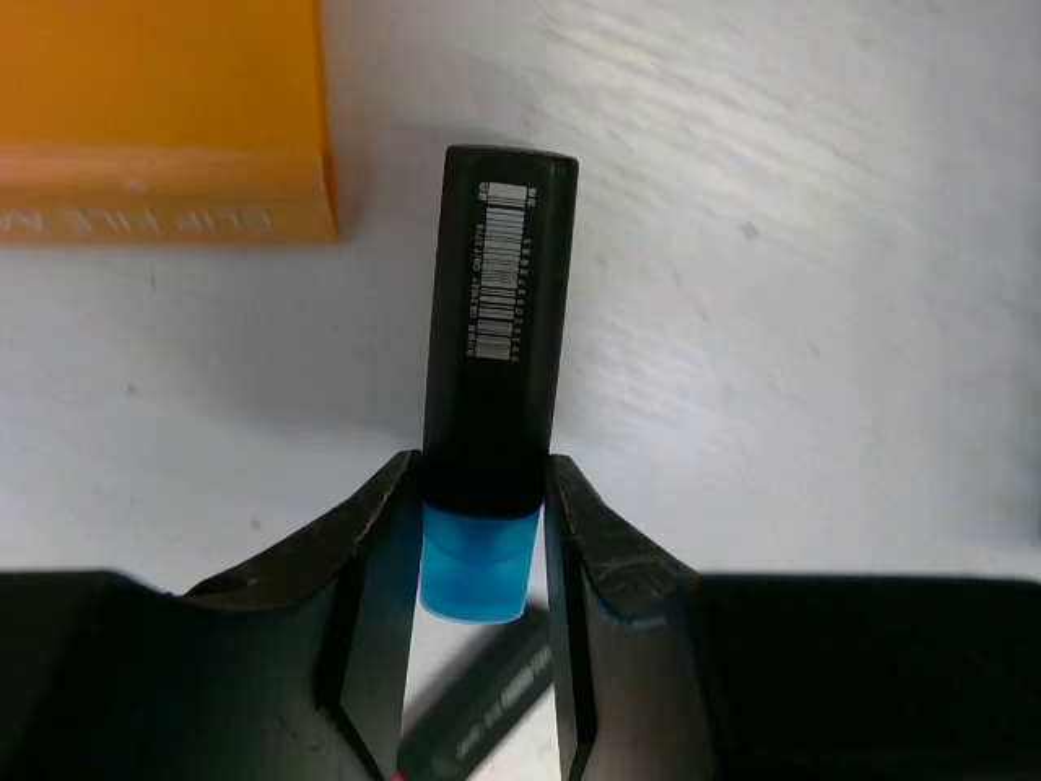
Operator: Tell me how long the blue highlighter is, end to end.
Robot: 10.3 centimetres
Operator: Quick one: depth of the blue highlighter?
Robot: 12.2 centimetres
Operator: check: width of the blue highlighter < 1.5 centimetres?
Robot: No
